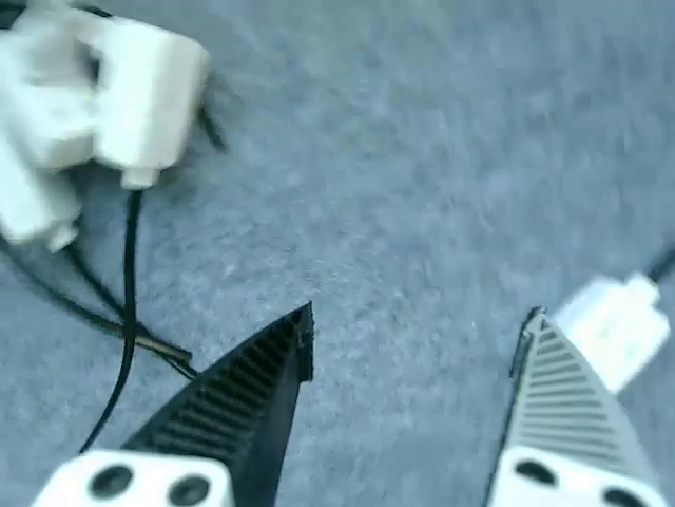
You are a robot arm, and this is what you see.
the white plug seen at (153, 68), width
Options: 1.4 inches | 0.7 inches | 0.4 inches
1.4 inches
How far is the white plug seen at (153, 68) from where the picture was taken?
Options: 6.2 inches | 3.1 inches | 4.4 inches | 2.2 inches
6.2 inches
